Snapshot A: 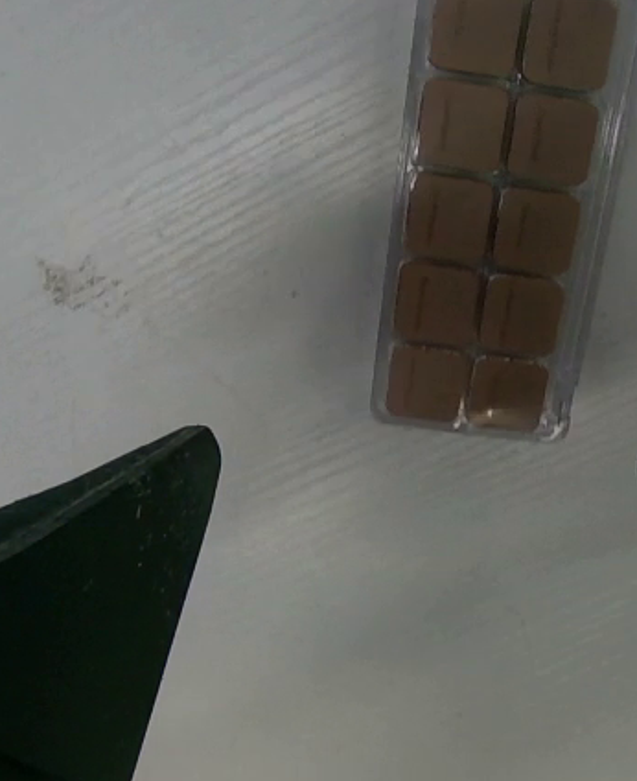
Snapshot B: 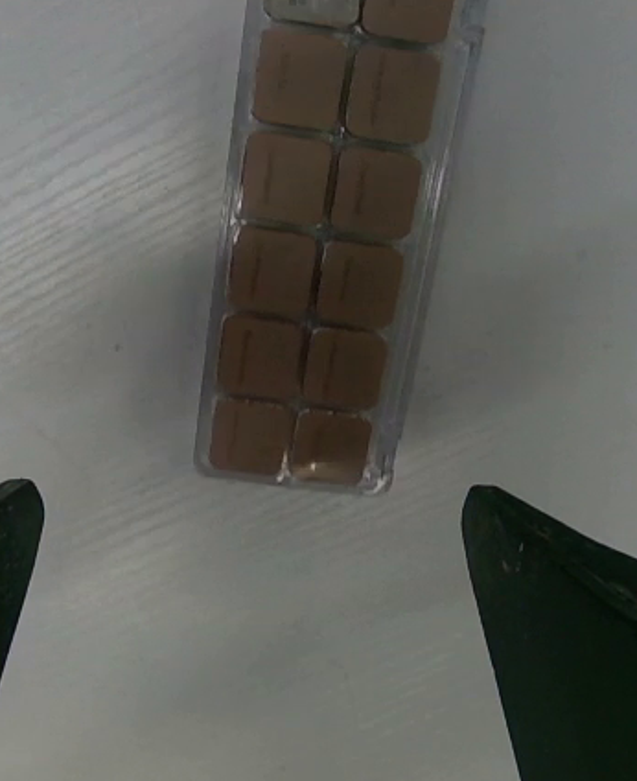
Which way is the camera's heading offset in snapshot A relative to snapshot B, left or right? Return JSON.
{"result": "left"}
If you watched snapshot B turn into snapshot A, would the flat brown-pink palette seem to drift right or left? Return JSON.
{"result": "right"}
